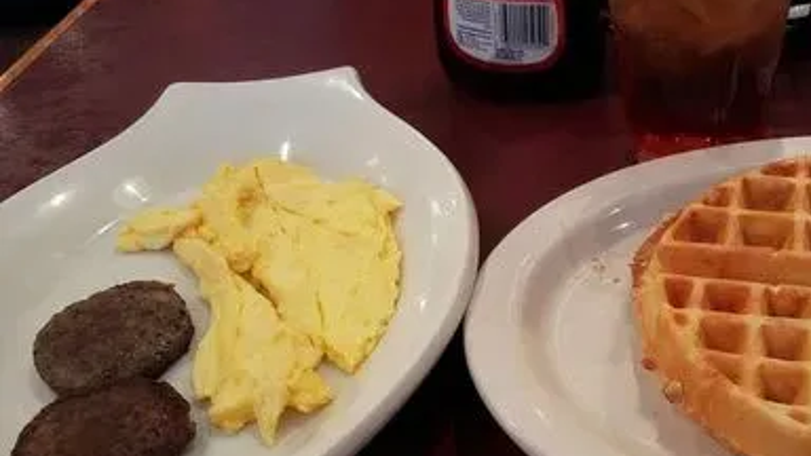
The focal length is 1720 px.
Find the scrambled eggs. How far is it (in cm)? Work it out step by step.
Pixel: (279, 283)
Opposite edges: (269, 444), (290, 163)
Apparent span = sqrt((290 - 269)**2 + (444 - 163)**2) = 282 px
Actual span ~ 11.3 cm
Depth = focal length * actual span / apparent span = 1720 * 11.3 / 282 = 68.9 cm
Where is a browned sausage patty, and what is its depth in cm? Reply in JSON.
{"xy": [100, 448], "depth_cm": 59.5}
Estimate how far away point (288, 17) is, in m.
0.978
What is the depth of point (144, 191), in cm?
76.5
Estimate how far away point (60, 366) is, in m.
0.647
